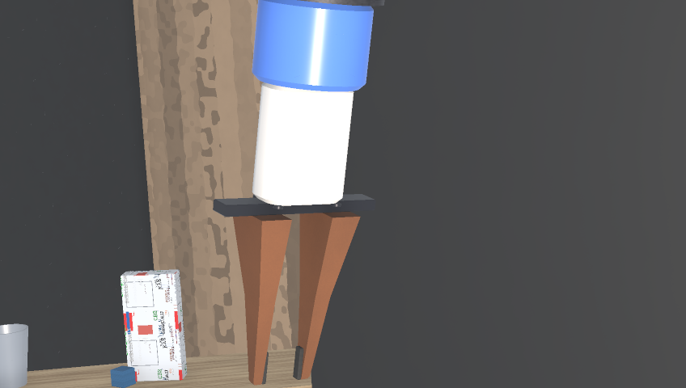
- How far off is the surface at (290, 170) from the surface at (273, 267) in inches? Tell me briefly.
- About 2.0in, straight-line.
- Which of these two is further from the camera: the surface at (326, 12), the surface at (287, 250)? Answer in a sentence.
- The surface at (287, 250) is farther.
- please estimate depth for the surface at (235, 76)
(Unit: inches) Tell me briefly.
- 153.5in or so.
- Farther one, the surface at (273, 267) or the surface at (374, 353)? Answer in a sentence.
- The more distant is the surface at (374, 353).
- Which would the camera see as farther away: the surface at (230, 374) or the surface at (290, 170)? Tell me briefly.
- The surface at (230, 374), I'd say.
